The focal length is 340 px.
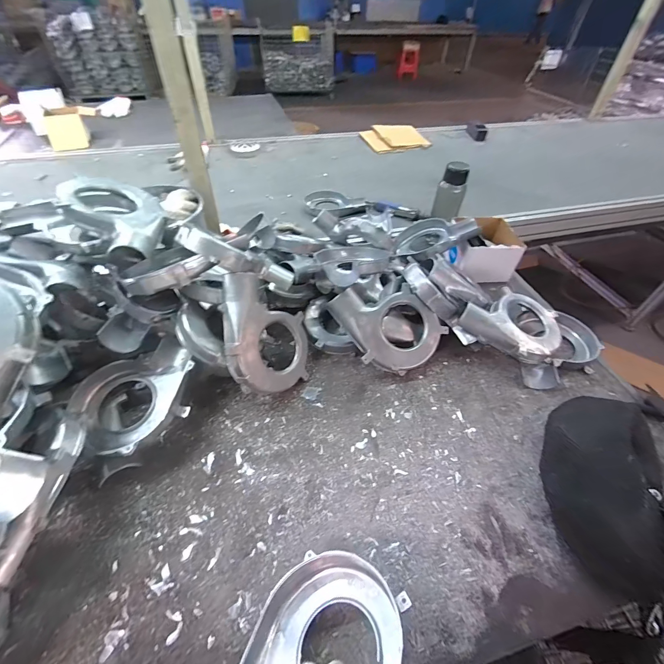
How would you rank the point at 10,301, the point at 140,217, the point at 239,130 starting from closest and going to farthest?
the point at 10,301
the point at 140,217
the point at 239,130

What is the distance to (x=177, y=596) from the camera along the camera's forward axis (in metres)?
0.39

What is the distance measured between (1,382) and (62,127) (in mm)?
1383

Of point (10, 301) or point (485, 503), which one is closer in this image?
point (10, 301)

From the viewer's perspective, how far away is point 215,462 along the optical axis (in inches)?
19.56

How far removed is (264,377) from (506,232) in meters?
0.68

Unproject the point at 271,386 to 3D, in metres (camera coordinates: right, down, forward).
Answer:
(-0.099, 0.088, 0.545)

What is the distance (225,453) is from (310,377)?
184mm

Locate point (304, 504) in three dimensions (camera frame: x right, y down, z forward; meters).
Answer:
(-0.037, 0.238, 0.464)

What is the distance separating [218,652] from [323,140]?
5.015 ft

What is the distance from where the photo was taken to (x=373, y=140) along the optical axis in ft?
4.63

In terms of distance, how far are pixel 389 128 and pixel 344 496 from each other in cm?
152.0

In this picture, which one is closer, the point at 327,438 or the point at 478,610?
the point at 478,610

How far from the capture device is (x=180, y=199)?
65.2 centimetres

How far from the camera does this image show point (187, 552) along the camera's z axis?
1.373ft

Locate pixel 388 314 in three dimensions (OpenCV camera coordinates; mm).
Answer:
(103, -32, 617)

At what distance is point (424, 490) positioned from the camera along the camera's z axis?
0.48 metres

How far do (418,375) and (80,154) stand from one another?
4.847 ft

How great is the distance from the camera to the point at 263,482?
0.48m

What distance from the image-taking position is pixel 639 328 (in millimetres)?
1614

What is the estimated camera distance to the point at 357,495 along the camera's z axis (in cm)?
47.5

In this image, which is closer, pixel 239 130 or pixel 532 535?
pixel 532 535

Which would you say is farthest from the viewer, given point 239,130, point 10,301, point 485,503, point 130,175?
point 239,130
